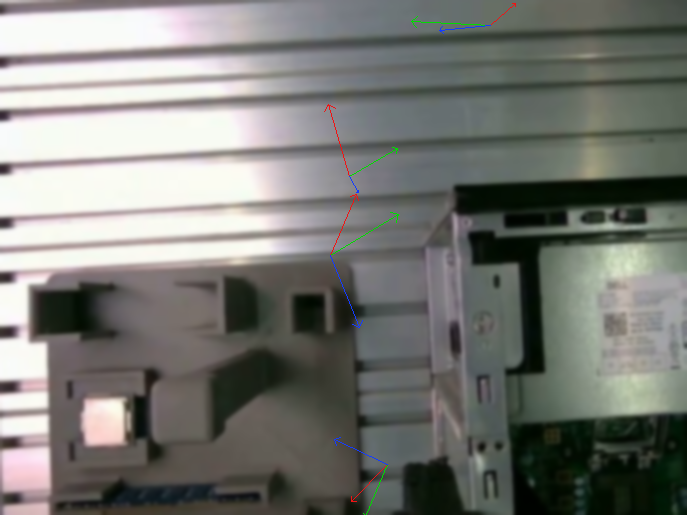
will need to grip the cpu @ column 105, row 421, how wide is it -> 3.4 centimetres
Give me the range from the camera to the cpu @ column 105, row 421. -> 35.4 centimetres
